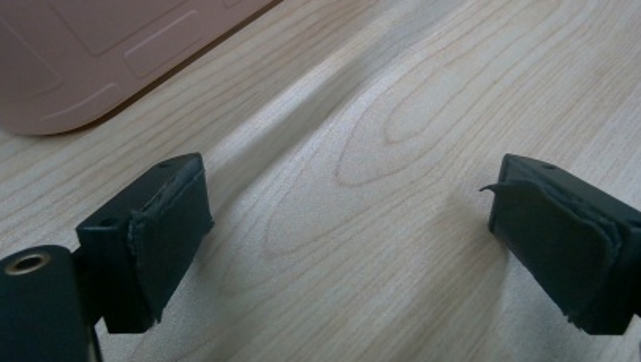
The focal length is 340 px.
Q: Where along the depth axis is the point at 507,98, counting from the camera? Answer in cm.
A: Approx. 11.9 centimeters
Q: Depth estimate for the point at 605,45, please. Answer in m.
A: Approx. 0.130 meters
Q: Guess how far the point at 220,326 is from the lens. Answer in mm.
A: Approx. 90 millimeters
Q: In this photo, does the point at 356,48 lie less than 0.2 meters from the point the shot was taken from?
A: Yes
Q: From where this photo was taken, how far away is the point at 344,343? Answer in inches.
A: Approx. 3.5 inches
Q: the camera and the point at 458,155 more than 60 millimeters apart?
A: Yes
